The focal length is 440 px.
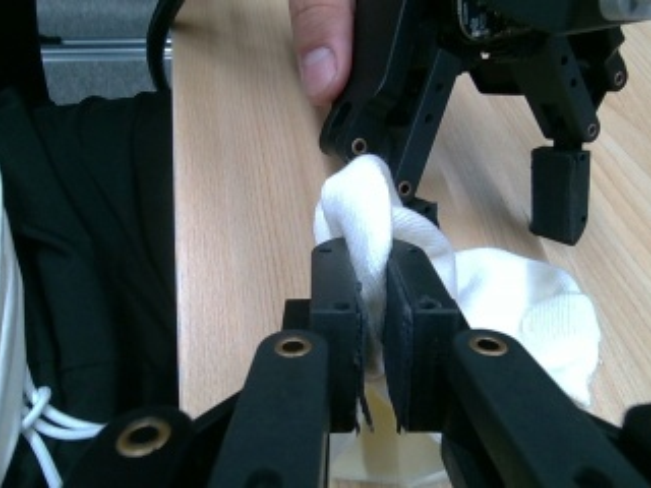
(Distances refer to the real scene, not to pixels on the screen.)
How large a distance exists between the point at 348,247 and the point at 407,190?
0.06 m

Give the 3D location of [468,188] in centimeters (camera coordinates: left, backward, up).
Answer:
(-7.0, -21.4, 2.7)

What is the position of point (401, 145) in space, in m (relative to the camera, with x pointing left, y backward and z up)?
(-0.025, -0.142, 0.032)

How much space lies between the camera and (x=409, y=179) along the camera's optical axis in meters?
0.15

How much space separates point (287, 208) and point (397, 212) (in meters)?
0.09

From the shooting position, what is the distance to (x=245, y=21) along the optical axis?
0.27 m

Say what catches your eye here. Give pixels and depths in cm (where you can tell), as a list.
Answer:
- white sock (509,299): 16.5 cm
- white cord (39,428)

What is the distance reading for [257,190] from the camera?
0.657ft

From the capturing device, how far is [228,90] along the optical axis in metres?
0.23

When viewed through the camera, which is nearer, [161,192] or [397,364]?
[397,364]

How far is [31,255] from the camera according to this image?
22.6 cm

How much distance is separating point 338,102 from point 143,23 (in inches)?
50.97

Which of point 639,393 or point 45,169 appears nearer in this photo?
point 639,393

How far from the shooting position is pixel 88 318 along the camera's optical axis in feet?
0.72

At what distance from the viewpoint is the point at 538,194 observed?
0.638ft

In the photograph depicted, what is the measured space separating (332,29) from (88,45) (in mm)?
1236

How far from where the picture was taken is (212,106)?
0.23 m
